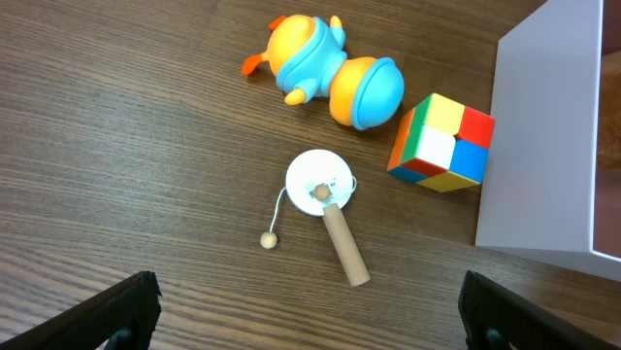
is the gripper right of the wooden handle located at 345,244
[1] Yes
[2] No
2

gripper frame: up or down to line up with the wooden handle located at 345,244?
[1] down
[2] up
1

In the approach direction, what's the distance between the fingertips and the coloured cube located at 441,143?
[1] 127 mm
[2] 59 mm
1

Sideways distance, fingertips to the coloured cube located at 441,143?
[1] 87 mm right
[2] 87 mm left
1

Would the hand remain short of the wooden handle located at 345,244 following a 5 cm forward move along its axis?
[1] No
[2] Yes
2

